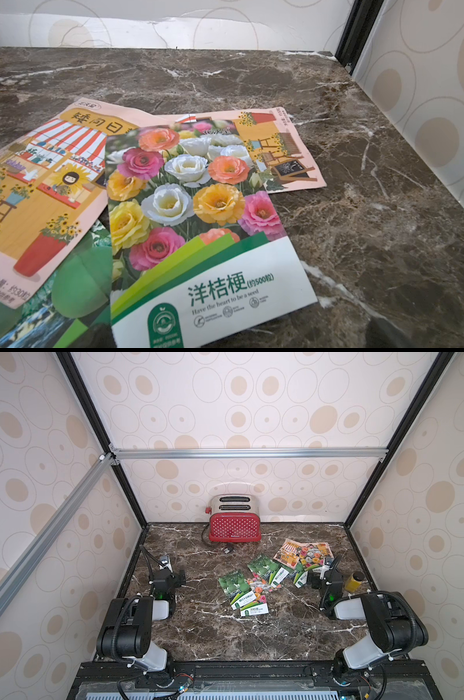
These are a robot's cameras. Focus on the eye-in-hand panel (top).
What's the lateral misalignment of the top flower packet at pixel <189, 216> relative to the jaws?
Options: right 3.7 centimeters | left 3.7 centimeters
left 3.7 centimeters

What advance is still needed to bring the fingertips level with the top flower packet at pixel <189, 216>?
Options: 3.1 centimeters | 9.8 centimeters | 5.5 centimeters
9.8 centimeters

